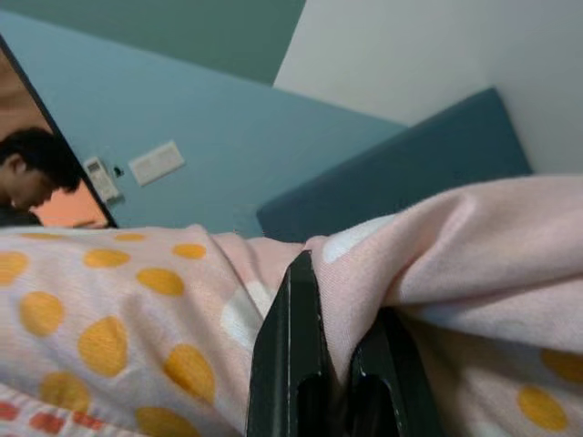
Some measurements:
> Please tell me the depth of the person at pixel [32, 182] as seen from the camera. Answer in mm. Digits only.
946
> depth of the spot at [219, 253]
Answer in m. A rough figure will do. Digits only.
0.13
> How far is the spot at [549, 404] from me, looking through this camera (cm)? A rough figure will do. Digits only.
8
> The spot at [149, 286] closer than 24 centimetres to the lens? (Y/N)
Y
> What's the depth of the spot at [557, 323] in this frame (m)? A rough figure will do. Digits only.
0.06
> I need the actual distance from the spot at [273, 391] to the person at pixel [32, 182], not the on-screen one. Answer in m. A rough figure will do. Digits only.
1.11
